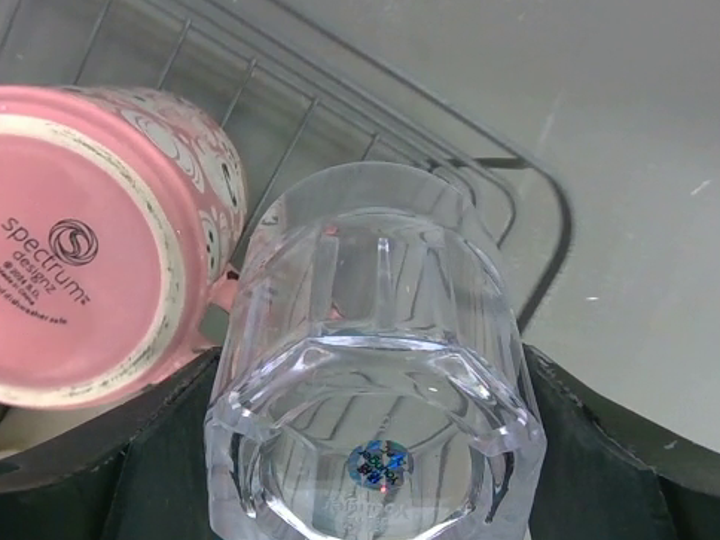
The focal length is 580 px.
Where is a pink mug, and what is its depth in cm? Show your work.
Position in the image: (66, 222)
Edge pixels: (66, 88), (66, 408)
Size in the image = 408 − 88 = 320 px
True size ≈ 8.0 cm
Depth = focal length × true size / size in the image = 580 × 8.0 / 320 = 14.5 cm
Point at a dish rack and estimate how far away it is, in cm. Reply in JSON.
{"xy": [39, 6], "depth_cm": 24.5}
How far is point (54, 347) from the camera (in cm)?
14.8
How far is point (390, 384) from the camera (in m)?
0.110
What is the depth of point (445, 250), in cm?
12.9
